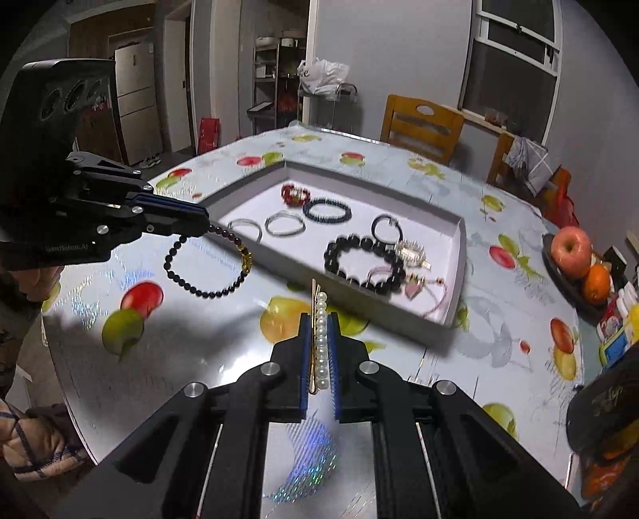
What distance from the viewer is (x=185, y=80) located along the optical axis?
2.285m

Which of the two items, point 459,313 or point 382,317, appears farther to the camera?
point 459,313

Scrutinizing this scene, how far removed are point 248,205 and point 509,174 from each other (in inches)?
46.48

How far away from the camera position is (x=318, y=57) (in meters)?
1.154

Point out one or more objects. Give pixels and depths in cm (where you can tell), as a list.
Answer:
- desk (499, 347): 18.8 cm
- pearl hair clip (321, 319)
- dark bead bracelet (211, 295)

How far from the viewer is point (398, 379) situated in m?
0.073

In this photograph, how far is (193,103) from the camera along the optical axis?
6.687ft

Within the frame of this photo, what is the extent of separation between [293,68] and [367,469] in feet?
9.588

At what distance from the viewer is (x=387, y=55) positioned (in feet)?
3.127

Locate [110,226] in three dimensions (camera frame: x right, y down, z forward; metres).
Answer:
(-0.112, -0.019, 0.097)

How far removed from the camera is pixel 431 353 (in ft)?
0.615

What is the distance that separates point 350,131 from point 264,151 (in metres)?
1.082

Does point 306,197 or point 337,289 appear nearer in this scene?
point 337,289

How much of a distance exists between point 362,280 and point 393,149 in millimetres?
510

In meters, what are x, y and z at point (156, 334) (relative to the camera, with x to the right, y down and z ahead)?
(-0.144, 0.065, 0.180)

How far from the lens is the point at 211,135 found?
1982mm

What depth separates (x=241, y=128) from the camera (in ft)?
7.747

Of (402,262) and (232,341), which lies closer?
(232,341)
